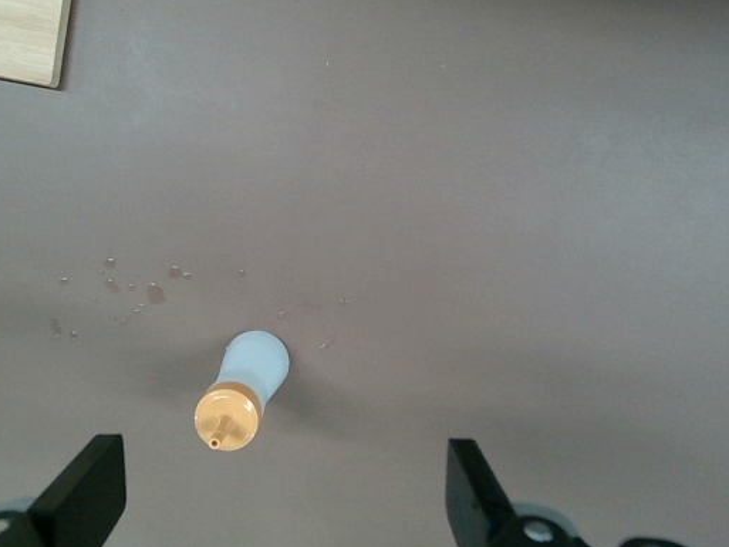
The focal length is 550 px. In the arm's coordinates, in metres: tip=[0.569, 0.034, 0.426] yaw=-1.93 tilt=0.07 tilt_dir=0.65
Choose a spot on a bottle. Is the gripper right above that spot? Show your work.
Bottle: pixel (255, 364)
Going straight down, the gripper lands at: (335, 273)
Error right in the picture ≈ -0.074 m
Error up in the picture ≈ -0.078 m
Picture right, in the arm's axes = (cos(yaw), sin(yaw)) = (cos(-1.93), sin(-1.93)) = (-0.352, -0.936)
Picture up, in the arm's axes = (-sin(yaw), cos(yaw)) = (0.936, -0.352)
Move = error right × picture right + error up × picture up = -0.074 × (-0.352, -0.936) + (-0.078) × (0.936, -0.352) = (-0.047, 0.097) m
Goal = tip + move = (0.569, 0.034) + (-0.047, 0.097) = (0.522, 0.131) m
Length of the move = √((-0.047)² + 0.097²) = 0.108 m
Lined up (within 0.02 m)? 0.108 ≥ 0.02, so no
